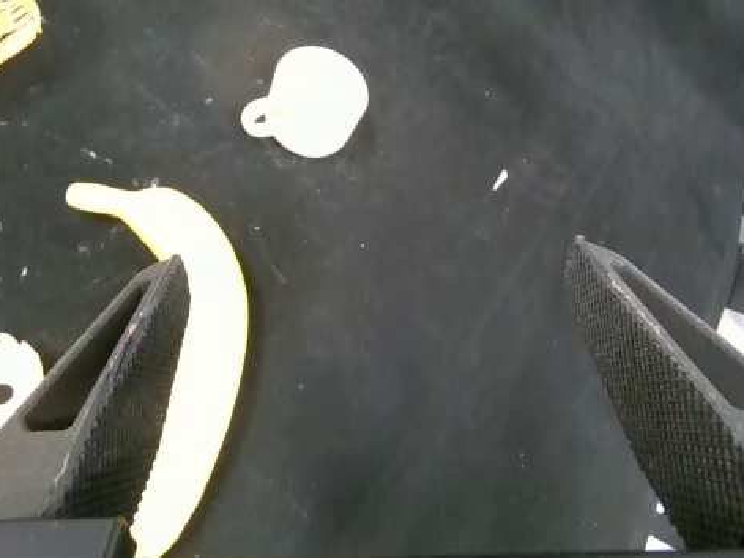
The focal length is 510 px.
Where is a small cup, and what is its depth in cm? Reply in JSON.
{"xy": [308, 112], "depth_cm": 28.4}
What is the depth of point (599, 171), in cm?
39.6
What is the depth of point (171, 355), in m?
0.108
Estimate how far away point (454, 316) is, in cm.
31.0
